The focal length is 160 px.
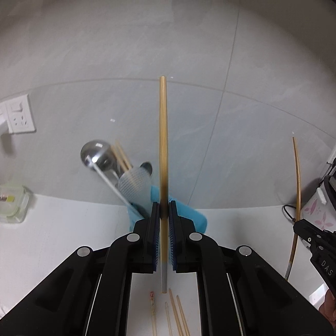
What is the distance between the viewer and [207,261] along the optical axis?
0.062 metres

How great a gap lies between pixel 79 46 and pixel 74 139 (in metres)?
0.189

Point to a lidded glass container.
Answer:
(8, 204)

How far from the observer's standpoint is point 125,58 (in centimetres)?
20.2

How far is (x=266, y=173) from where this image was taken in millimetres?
386

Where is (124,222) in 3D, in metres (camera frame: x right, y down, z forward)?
(-0.116, 0.146, 0.402)

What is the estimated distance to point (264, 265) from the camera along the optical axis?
0.177 feet

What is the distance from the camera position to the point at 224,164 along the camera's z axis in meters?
0.356

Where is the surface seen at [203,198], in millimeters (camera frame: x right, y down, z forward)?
(99, 83, 431)

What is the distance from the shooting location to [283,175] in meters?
0.396

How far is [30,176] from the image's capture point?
1.132 ft

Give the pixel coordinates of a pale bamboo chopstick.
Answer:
(163, 134)

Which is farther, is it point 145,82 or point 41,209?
point 41,209

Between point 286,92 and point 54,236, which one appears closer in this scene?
point 286,92

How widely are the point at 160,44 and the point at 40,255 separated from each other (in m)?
0.531

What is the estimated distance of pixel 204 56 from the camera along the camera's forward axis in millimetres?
205

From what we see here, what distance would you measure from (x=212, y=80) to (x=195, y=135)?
11.3cm

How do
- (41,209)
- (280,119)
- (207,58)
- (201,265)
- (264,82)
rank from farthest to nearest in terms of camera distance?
(41,209) → (280,119) → (264,82) → (207,58) → (201,265)

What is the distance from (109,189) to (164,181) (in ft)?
0.985

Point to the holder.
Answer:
[193, 216]
